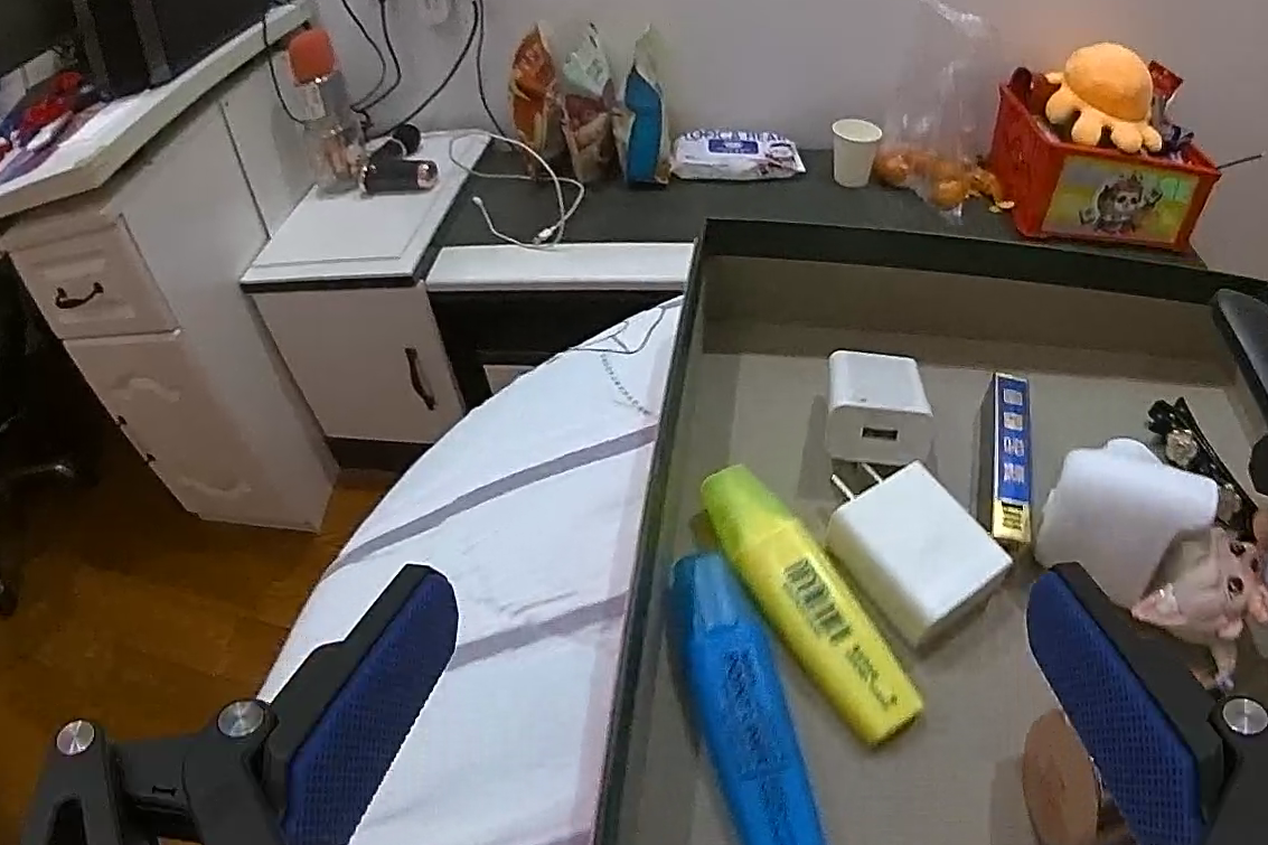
Q: Determine whether the yellow highlighter @ (810, 606) is narrower than 6 cm.
A: Yes
Q: How much is the distance from the yellow highlighter @ (810, 606) to the blue highlighter @ (736, 702)? Round it. Tell me briefly.
A: Approximately 4 cm.
